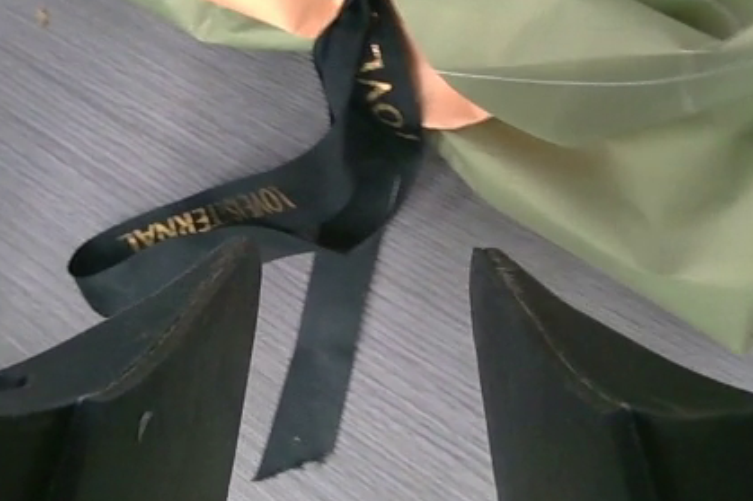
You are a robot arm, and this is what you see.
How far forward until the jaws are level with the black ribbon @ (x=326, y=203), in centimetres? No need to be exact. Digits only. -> 5
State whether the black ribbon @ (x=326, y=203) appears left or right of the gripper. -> left
